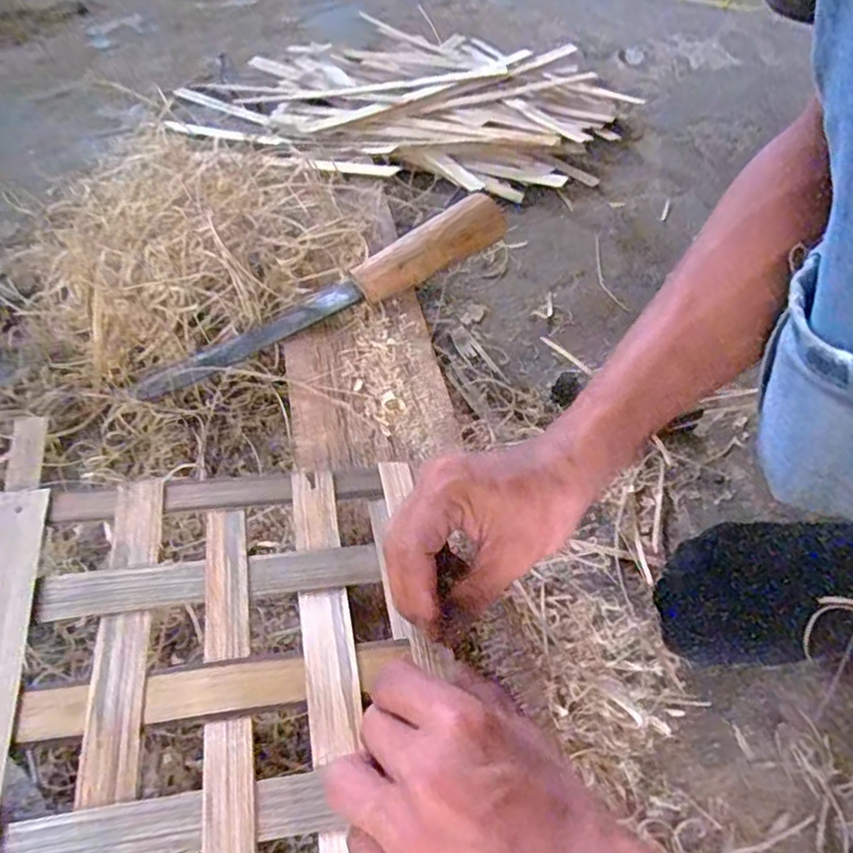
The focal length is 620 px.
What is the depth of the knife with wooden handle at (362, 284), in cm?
49.6
